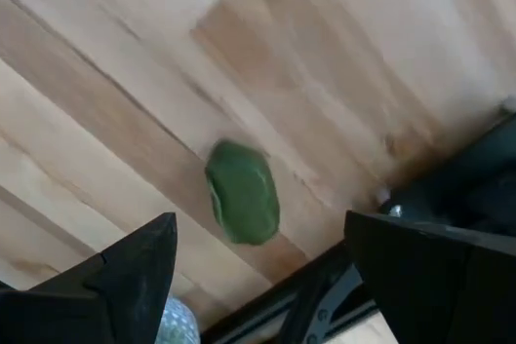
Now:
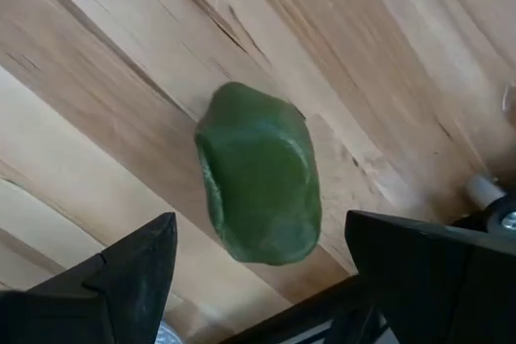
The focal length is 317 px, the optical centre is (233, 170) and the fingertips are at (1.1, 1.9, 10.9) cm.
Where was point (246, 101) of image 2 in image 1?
[234, 151]
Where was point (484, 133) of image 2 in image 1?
[377, 163]
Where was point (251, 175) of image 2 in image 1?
[237, 189]
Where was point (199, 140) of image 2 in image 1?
[207, 171]
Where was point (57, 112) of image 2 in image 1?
[112, 152]
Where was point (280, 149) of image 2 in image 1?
[253, 177]
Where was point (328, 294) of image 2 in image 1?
[295, 275]
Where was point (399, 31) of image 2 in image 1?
[319, 109]
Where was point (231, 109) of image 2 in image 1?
[226, 155]
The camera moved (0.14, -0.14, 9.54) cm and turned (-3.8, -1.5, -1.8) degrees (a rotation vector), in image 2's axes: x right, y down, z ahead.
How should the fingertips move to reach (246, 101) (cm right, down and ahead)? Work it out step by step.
Match in image 1: (234, 151)
Lens distortion: small
With the camera's turn undone = (234, 151) rotated by (3.8, 1.5, 1.8) degrees = (243, 130)
Parallax in y = 130 - 101 = 29 px
Pixels from centre = 130 - 170 = -40 px
Depth = (focal length * move down - pixels from centre * move ahead) / parallax = (317 * (-0.14) - (-40) * 9.54) / 29 = (-44.38 - (-381.6)) / 29 = 337.22 / 29 = 11.6 cm
Right of the camera = (x - centre x) * depth / focal length = (246 - 233) * 11.6 / 317 = 0.5 cm
Down from the camera = (y - centre y) * depth / focal length = (101 - 170) * 11.6 / 317 = -2.5 cm
From the fingertips = (right, down, depth) - fingertips = (0.5, -2.5, 11.6) - (1.1, 1.9, 10.9) = (-0.6, -4.4, 0.7) cm
Would closing now pinch that exact spot? no
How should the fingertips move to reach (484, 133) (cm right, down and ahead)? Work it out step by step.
Match in image 1: (377, 163)
Lens distortion: small
With the camera's turn undone = (377, 163) rotated by (3.8, 1.5, 1.8) degrees = (388, 146)
Parallax in x = 388 - 484 = -96 px
Pixels from centre = 388 - 233 = 155 px
Depth = (focal length * move right - pixels from centre * move ahead) / parallax = (317 * 0.14 - 155 * 9.54) / (-96) = (44.38 - 1478.7) / (-96) = -1434.32 / (-96) = 14.9 cm
Right of the camera = (x - centre x) * depth / focal length = (484 - 233) * 14.9 / 317 = 11.8 cm
Down from the camera = (y - centre y) * depth / focal length = (133 - 170) * 14.9 / 317 = -1.7 cm
From the fingertips = (right, down, depth) - fingertips = (11.8, -1.7, 14.9) - (1.1, 1.9, 10.9) = (10.7, -3.6, 4.0) cm
Would closing now pinch that exact spot? no
